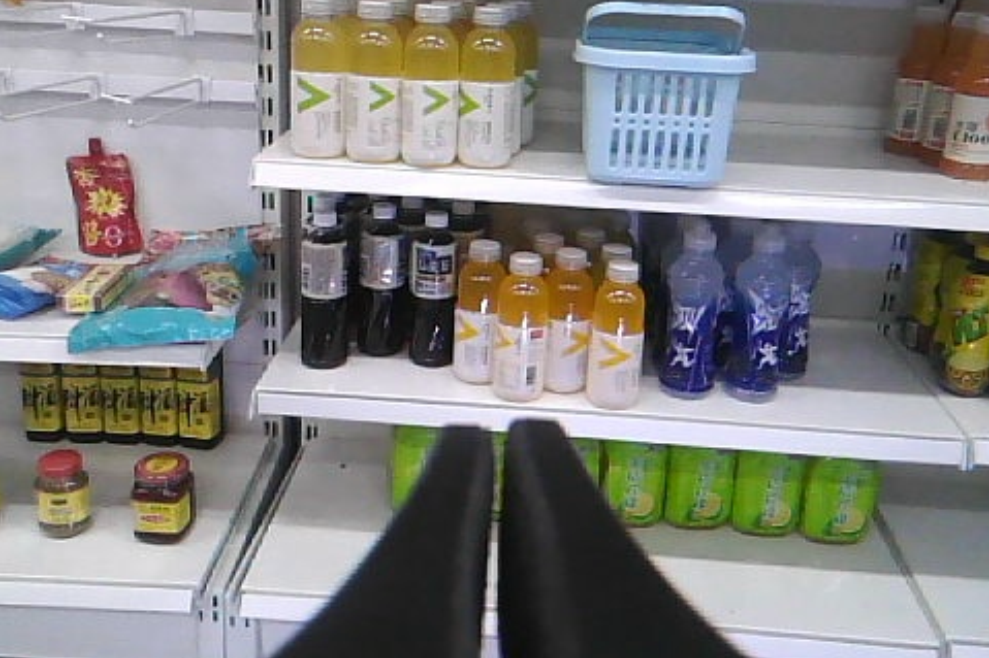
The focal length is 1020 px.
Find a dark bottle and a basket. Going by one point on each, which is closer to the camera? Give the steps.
Dark bottle: at (432, 273), depth ~ 117.8 cm
Basket: at (665, 67), depth ~ 98.2 cm
Depths: 98.2 < 117.8
Answer: basket
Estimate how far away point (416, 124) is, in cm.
105.7
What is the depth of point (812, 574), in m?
1.403
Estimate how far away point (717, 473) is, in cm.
129.6
